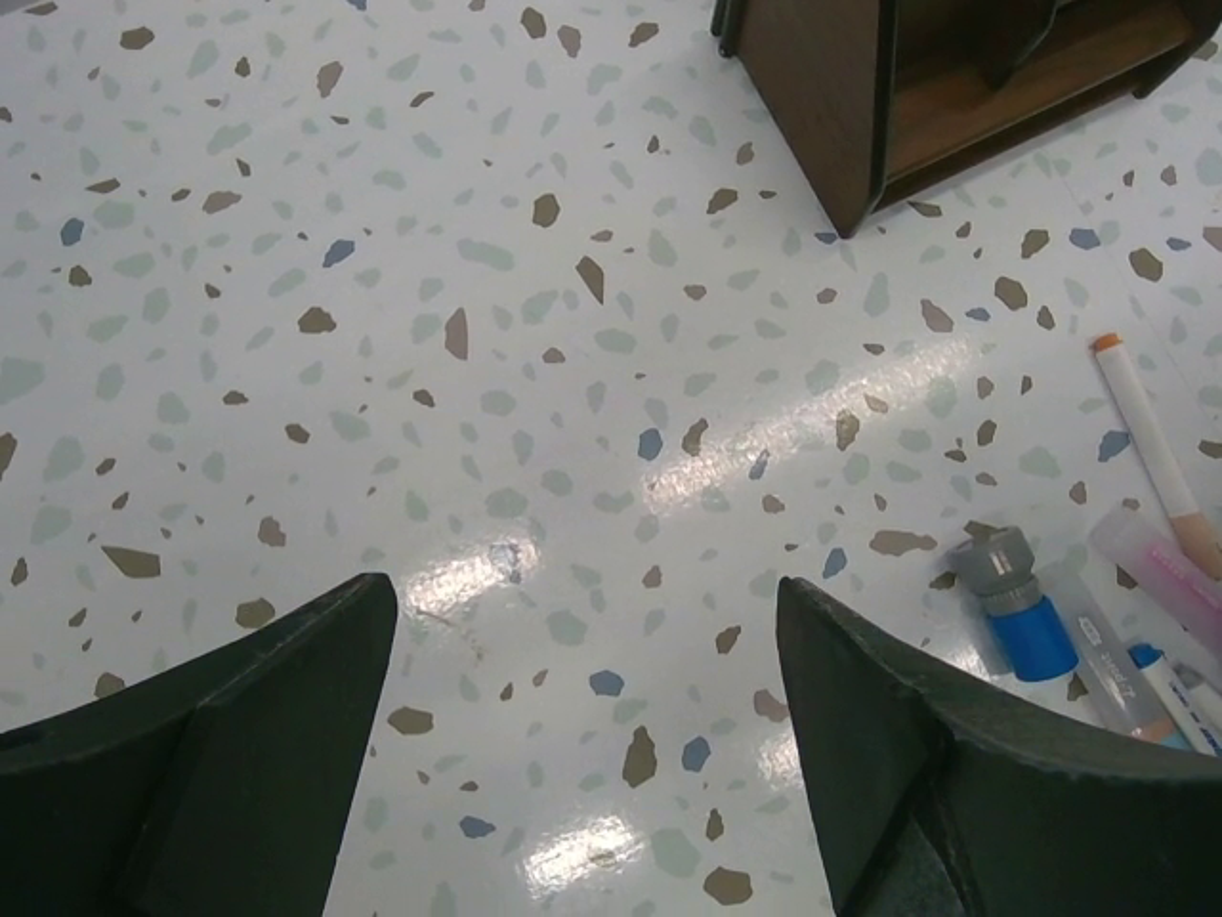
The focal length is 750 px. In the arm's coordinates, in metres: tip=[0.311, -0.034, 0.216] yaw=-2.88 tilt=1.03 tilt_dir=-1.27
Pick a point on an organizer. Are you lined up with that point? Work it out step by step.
Organizer: at (888, 94)
Where the gripper would land if lowered straight down: (623, 599)
Gap right in the image ≈ 0.109 m
Gap up in the image ≈ 0.200 m
Image right, in the arm's axes = (cos(yaw), sin(yaw)) = (cos(-2.88), sin(-2.88)) = (-0.966, -0.259)
Image up, in the arm's axes = (-sin(yaw), cos(yaw)) = (0.259, -0.966)
Move = gap right * image right + gap up * image up = 0.109 * (-0.966, -0.259) + 0.200 * (0.259, -0.966) = (-0.053, -0.221) m
Target = tip + move = (0.311, -0.034) + (-0.053, -0.221) = (0.258, -0.255) m
Length of the move = sqrt((-0.053)^2 + (-0.221)^2) = 0.227 m
Lined up (within 0.02 m)? 0.227 >= 0.02, so no
